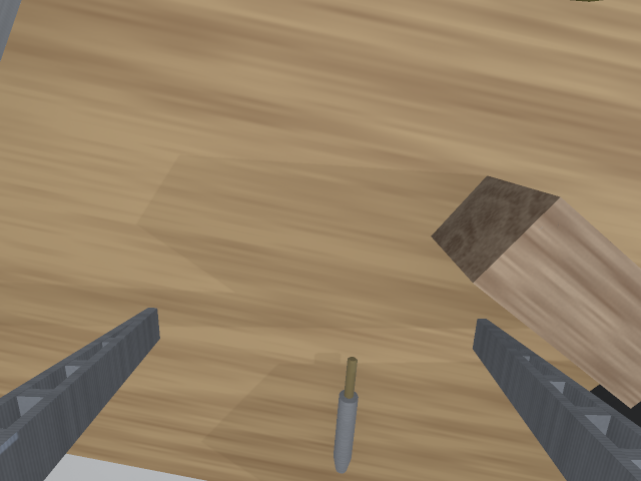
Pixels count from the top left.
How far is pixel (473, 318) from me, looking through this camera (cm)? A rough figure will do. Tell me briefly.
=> Roughly 13cm.
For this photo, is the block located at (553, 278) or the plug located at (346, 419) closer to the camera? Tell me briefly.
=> The block, it seems.
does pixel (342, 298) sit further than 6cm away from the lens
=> Yes.
